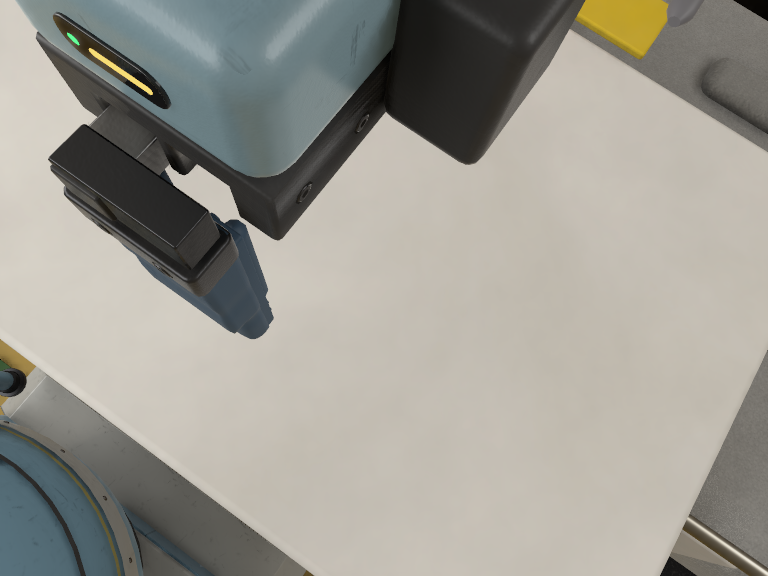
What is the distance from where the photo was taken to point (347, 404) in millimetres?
442

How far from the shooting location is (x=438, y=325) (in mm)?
465

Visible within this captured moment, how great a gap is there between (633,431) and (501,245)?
0.18 m

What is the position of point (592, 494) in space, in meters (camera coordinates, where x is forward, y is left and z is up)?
(0.439, -0.156, -0.154)

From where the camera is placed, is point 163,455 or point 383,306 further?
point 383,306

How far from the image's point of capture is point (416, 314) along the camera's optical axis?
0.47 metres

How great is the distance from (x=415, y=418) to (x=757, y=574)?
0.36 metres

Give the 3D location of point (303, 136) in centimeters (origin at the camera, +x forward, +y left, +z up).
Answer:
(8.5, 1.2, 2.2)

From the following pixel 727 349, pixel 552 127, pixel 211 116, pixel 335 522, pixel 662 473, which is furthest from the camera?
pixel 552 127

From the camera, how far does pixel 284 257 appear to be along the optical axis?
18.48 inches

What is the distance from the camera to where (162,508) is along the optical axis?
1.10 metres

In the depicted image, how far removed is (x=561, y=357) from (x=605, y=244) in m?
0.11

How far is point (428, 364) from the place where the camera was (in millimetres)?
456

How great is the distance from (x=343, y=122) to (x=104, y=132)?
0.04 metres

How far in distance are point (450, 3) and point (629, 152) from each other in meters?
0.50

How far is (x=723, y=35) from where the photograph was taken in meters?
1.12

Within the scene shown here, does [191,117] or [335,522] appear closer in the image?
[191,117]

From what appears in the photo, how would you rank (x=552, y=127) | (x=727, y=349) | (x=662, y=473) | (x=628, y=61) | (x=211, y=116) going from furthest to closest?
(x=628, y=61) > (x=552, y=127) > (x=727, y=349) > (x=662, y=473) > (x=211, y=116)

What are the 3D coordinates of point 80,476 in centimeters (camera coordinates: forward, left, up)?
(74.8, 38.5, -23.9)

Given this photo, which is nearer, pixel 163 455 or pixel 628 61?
pixel 163 455

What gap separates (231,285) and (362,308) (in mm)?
333

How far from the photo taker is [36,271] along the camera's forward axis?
0.45 metres

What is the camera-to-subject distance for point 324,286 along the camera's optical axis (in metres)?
0.47
